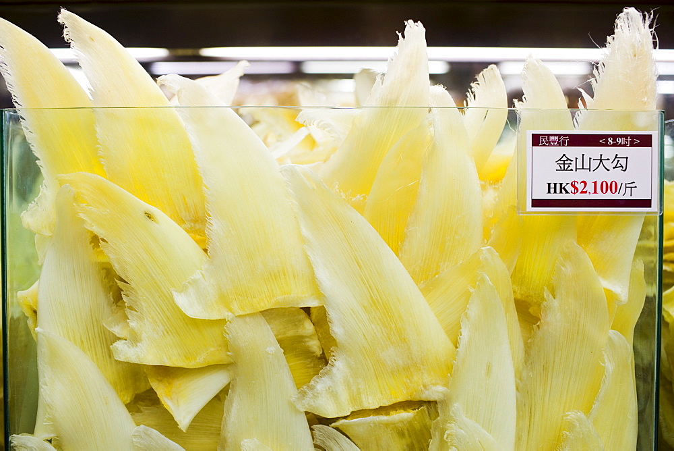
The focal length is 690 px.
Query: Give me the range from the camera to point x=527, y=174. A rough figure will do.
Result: around 49 cm
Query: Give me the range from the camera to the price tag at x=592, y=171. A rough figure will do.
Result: around 49 cm
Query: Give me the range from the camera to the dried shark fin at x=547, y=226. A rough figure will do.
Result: around 50 cm
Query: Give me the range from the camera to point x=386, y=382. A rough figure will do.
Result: around 46 cm
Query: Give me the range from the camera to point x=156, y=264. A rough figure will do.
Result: around 47 cm
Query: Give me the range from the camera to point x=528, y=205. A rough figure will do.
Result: around 49 cm
